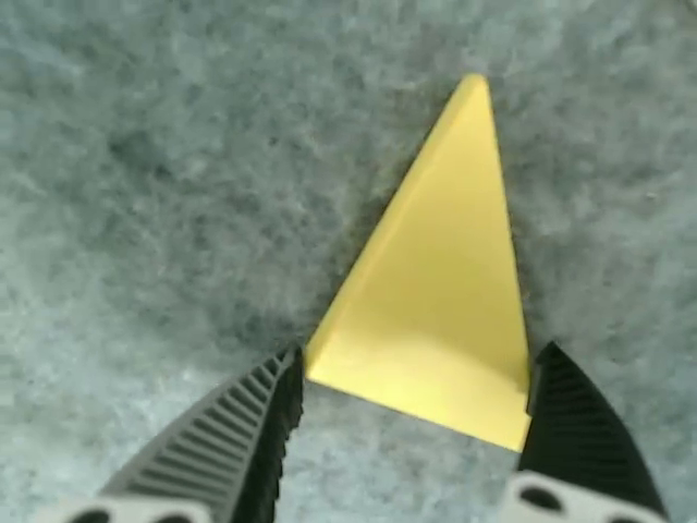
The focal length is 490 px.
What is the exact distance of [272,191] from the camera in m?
0.11

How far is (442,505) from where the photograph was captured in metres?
0.15

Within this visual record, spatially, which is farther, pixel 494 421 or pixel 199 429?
pixel 494 421

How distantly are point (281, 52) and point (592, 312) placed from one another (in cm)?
9.8

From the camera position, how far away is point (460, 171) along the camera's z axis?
10.4 cm

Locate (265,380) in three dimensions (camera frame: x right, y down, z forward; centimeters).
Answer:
(-1.7, 2.5, 10.4)

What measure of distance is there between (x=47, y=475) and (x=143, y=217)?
0.289 ft

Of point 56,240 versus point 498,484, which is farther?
point 498,484

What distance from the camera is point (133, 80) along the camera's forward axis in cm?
9.6

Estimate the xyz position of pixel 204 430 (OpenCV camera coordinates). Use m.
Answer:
(-0.026, 0.030, 0.090)

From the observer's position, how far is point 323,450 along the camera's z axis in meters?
0.14

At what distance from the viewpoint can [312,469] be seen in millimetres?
143

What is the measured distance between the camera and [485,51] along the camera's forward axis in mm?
97

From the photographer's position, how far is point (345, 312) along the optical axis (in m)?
0.12

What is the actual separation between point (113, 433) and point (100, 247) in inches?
2.23

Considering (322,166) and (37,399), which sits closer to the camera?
(322,166)

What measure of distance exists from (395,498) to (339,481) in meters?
0.02

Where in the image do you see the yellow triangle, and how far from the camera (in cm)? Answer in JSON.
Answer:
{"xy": [436, 283], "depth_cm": 10.9}
